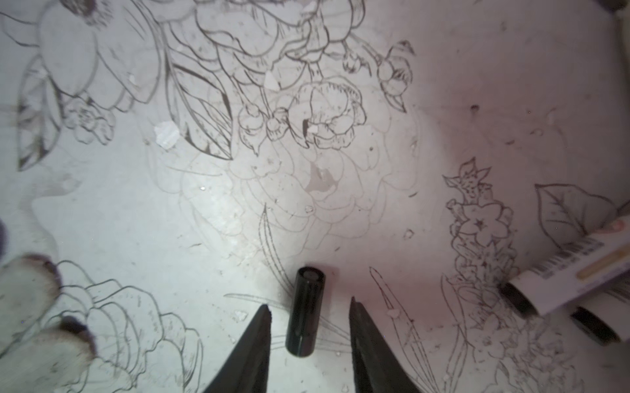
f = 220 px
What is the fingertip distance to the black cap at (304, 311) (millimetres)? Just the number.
4
